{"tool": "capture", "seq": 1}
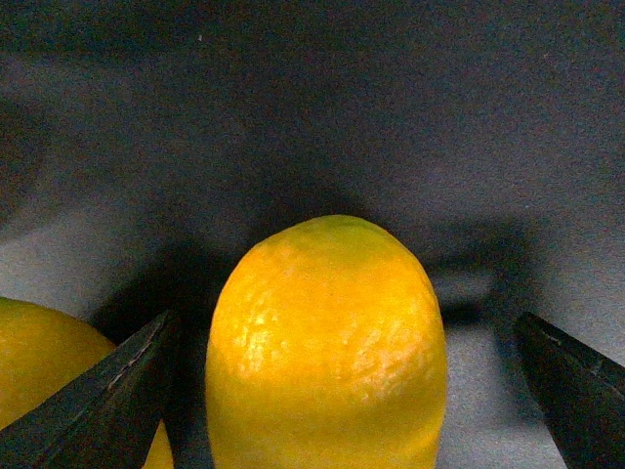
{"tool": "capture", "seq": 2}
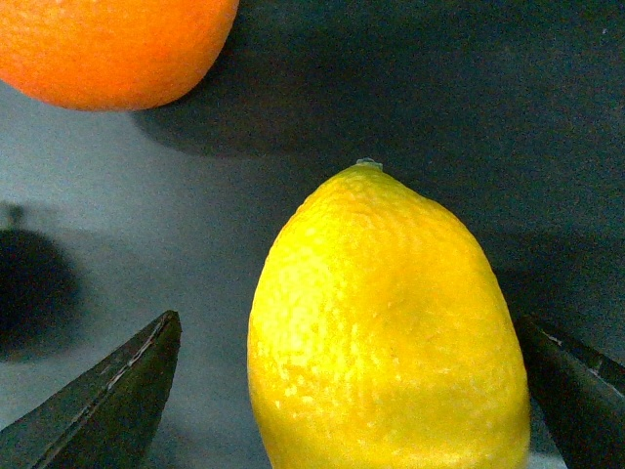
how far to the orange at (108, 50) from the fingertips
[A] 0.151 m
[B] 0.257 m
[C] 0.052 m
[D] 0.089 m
D
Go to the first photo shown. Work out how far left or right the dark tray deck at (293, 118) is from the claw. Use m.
Left 0.014 m
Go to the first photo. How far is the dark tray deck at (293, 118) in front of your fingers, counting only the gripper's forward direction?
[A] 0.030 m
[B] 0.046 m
B
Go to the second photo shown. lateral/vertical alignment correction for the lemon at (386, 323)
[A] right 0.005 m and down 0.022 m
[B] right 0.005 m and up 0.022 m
B
